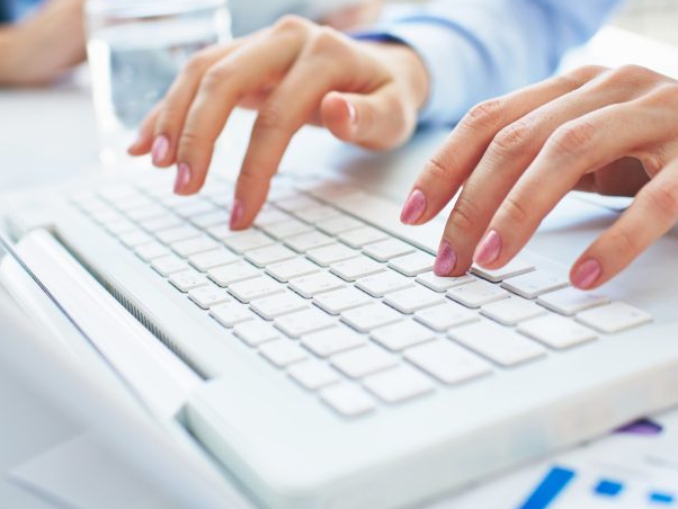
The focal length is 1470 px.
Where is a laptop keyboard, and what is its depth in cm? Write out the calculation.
Location: (347, 291)
Edge pixels: (70, 199), (642, 323)
Span in pixels = sqrt((642 - 70)^2 + (323 - 199)^2) = 585 px
Actual span: about 19.8 cm
Distance = focal length * actual span / span in pixels = 1470 * 19.8 / 585 = 49.8 cm
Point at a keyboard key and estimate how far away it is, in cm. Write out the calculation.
Location: (497, 344)
Edge pixels: (449, 331), (544, 356)
Span in pixels = sqrt((544 - 449)^2 + (356 - 331)^2) = 98 px
Actual span: about 3.0 cm
Distance = focal length * actual span / span in pixels = 1470 * 3.0 / 98 = 45.0 cm
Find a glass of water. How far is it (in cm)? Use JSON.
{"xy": [144, 51], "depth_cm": 85.8}
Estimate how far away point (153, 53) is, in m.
0.860
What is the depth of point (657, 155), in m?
0.535
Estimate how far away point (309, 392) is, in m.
0.443
